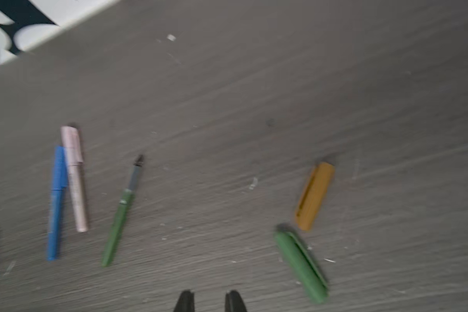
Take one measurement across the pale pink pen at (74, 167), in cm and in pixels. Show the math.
Physical size ≈ 13.9 cm
Endpoints: (68, 126), (84, 231)
Size in the image = √((84 - 68)² + (231 - 126)²) = 106 px
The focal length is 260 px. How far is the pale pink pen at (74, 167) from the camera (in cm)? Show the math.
Distance = focal length · physical size / size in the image = 260 · 13.9 / 106 = 34.1 cm
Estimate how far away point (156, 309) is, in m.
0.27
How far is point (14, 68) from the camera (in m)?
0.47
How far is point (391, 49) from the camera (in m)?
0.24
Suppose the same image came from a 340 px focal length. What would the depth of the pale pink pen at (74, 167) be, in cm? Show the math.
Distance = focal length · physical size / size in the image = 340 · 13.9 / 106 = 44.6 cm
